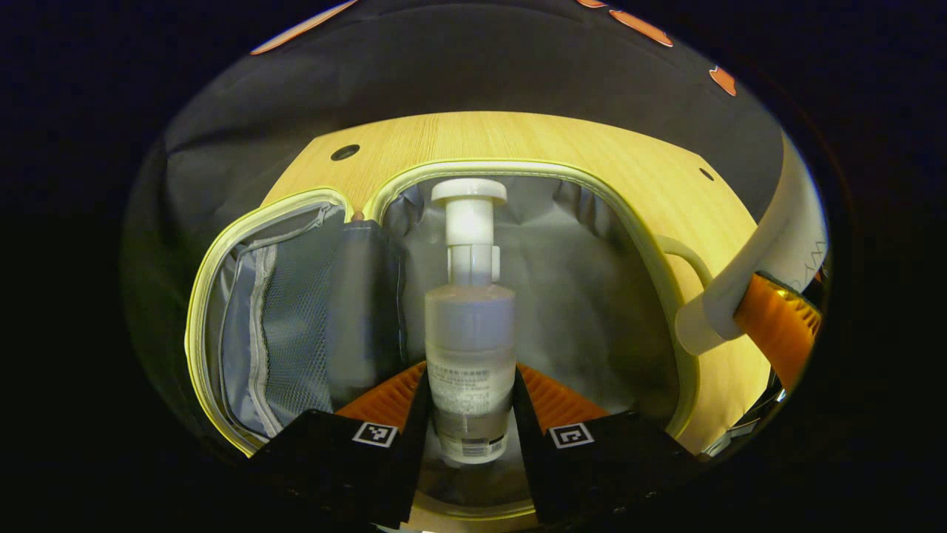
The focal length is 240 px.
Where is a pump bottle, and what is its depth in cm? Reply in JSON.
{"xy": [470, 348], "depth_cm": 9.8}
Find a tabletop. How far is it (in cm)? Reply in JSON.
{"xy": [518, 136], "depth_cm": 36.2}
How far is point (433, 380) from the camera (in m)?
0.108
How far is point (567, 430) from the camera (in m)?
0.062
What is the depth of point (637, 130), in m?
0.399
